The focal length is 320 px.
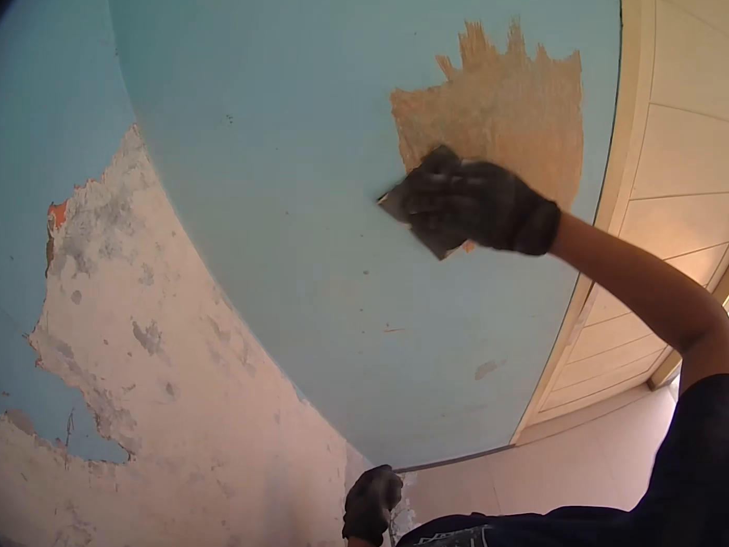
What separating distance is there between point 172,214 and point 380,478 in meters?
0.540

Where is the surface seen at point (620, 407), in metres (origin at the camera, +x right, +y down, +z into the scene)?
(1.467, 0.803, 1.305)

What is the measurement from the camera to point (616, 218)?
1.636 feet

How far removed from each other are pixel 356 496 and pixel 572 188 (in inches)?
24.16

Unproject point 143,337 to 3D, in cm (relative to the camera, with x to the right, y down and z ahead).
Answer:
(-25.2, 6.8, 29.2)

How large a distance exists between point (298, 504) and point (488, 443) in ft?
3.021

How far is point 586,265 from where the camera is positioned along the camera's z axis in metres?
0.309

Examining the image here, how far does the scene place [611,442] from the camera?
56.94 inches

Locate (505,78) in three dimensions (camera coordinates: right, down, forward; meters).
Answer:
(0.149, -0.223, 0.286)

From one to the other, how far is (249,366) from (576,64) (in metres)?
0.656

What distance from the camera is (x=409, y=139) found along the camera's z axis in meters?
0.343

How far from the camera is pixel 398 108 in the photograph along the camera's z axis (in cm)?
31.8

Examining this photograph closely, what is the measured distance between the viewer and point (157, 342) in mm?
311

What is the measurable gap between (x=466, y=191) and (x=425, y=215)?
0.204 feet

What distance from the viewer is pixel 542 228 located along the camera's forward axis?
0.323m

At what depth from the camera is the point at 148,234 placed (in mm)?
326

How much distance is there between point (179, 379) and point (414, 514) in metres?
1.394

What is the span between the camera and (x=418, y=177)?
0.369m
